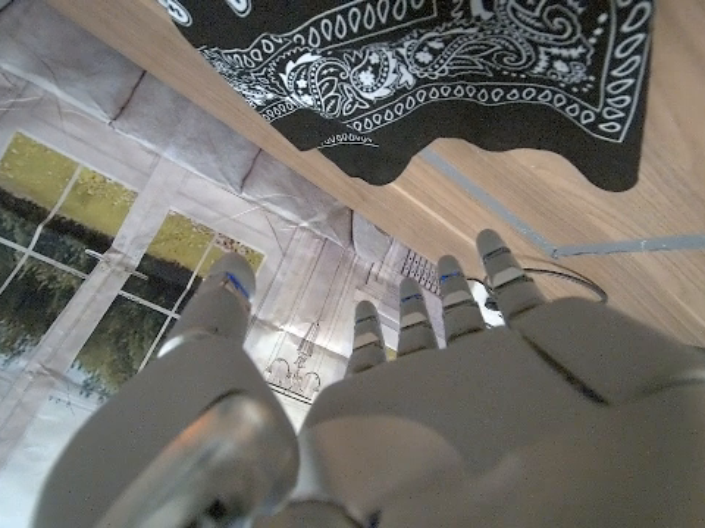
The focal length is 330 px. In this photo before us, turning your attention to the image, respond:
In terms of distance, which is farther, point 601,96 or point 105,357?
point 105,357

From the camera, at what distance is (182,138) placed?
504 millimetres

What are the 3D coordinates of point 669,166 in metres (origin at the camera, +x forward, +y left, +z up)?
(0.196, -0.198, 0.056)

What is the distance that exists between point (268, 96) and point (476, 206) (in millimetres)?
238

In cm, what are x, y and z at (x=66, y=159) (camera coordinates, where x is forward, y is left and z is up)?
(46.6, 38.5, 13.0)

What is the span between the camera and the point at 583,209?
27.0 centimetres

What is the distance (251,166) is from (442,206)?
30.8 centimetres

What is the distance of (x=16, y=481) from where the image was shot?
1.252ft

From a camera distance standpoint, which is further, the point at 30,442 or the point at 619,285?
the point at 30,442

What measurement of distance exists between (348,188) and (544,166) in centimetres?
29.0

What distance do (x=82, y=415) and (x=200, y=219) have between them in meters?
0.267

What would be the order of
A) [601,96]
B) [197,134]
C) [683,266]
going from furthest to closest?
[197,134], [683,266], [601,96]

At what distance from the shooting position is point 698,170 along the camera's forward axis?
189 millimetres

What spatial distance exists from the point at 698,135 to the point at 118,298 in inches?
22.97

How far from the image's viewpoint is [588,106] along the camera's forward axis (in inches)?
6.78

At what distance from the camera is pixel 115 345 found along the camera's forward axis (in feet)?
1.420

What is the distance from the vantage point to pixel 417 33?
0.171 meters

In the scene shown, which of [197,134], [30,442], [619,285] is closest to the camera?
[619,285]

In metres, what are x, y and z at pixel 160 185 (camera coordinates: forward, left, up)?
(0.494, 0.277, 0.105)

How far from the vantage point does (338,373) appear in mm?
508

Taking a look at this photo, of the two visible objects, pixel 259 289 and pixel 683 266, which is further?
pixel 259 289

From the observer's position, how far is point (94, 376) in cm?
41.9

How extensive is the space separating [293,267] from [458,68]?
14.52 inches
